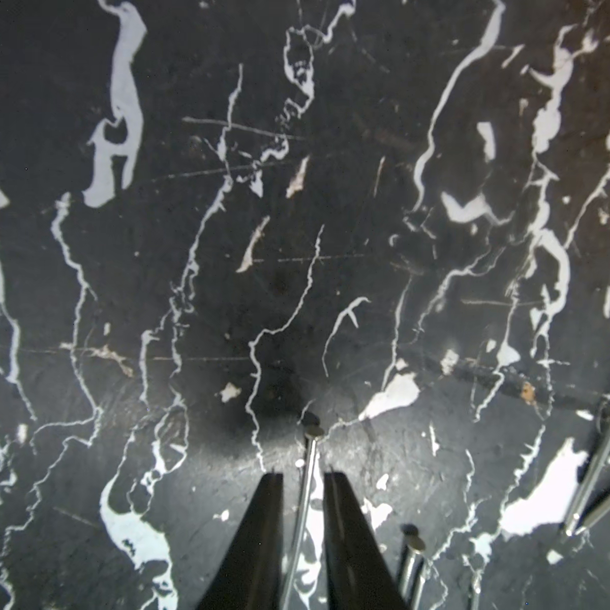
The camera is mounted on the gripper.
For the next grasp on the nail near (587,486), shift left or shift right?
Right
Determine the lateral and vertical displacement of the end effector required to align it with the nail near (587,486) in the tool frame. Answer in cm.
Right 10.4 centimeters, down 2.8 centimeters
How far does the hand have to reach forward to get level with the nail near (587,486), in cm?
2.1 centimeters
